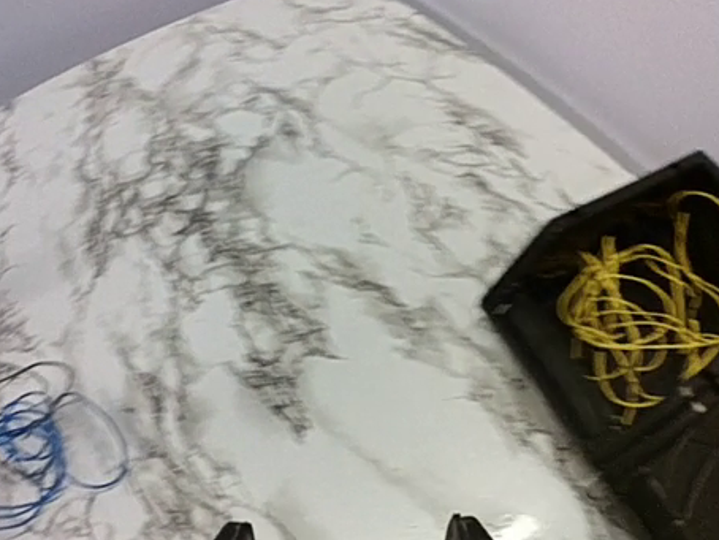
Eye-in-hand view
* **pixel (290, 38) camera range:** 55.5cm
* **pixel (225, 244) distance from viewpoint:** 39.1cm
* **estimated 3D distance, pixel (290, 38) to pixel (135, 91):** 17.6cm
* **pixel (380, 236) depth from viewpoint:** 38.4cm
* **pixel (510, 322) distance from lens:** 29.9cm
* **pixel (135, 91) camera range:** 52.6cm
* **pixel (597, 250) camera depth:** 31.6cm
